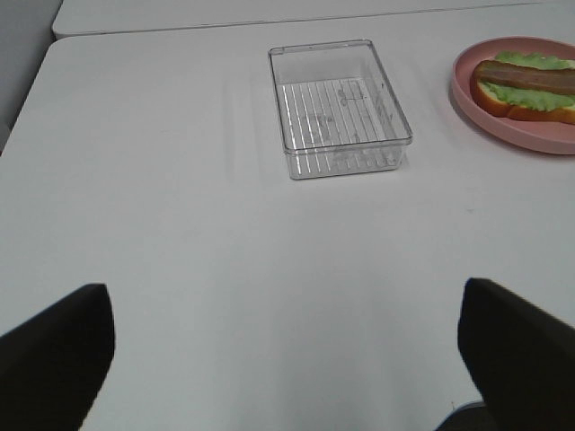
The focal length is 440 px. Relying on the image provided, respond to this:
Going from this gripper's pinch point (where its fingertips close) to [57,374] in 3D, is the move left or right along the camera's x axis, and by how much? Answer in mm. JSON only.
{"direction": "left", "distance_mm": 48}

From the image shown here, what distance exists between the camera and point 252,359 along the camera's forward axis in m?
0.355

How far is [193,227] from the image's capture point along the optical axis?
443mm

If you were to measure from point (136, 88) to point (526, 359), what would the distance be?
587mm

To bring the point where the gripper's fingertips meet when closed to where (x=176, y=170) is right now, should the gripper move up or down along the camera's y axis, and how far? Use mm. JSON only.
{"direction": "up", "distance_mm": 60}

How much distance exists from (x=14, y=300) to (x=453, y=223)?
0.412m

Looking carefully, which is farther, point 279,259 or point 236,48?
point 236,48

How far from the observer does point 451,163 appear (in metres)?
0.494

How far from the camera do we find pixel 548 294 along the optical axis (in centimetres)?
38.6

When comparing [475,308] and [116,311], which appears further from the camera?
[116,311]

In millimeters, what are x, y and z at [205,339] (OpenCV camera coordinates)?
(-66, 119, 367)

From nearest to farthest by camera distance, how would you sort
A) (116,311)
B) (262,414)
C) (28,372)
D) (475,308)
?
(28,372) → (475,308) → (262,414) → (116,311)

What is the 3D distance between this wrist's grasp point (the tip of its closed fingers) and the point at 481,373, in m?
0.051

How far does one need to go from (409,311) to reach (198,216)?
0.221m

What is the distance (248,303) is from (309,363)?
7.3 cm

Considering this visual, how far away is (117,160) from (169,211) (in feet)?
0.341

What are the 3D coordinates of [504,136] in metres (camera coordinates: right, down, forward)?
(0.245, -0.066, 0.501)

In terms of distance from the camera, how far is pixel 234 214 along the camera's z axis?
45.4cm

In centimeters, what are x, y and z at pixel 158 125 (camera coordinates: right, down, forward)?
(-15.6, -8.6, 54.4)

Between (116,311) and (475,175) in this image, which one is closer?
(116,311)

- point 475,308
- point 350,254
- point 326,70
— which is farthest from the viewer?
point 326,70

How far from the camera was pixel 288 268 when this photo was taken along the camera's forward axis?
41.0 cm

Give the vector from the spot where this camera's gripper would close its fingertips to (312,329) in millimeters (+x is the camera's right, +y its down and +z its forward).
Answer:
(22, 80, 249)

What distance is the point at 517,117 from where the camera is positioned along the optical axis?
1.727 ft

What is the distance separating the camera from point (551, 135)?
1.680ft

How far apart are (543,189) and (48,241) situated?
0.502 m

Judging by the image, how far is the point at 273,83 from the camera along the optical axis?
0.559m
